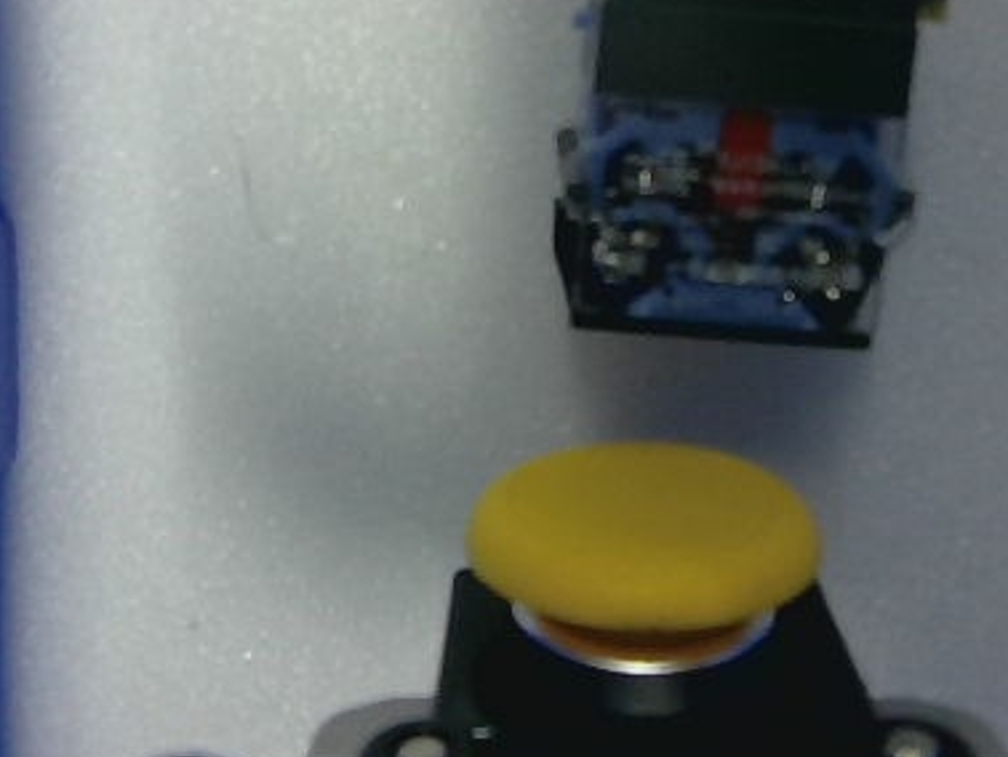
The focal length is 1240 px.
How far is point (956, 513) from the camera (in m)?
0.164
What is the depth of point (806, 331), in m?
0.132
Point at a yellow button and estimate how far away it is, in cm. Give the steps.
Pixel: (646, 539)
Edge pixels: (470, 538), (817, 538)
Size in pixels = 817 - 470 = 347 px
True size ≈ 4.0 cm
Distance = focal length · true size / size in pixels = 1240 · 4.0 / 347 = 14.3 cm
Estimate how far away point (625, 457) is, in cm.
16.0
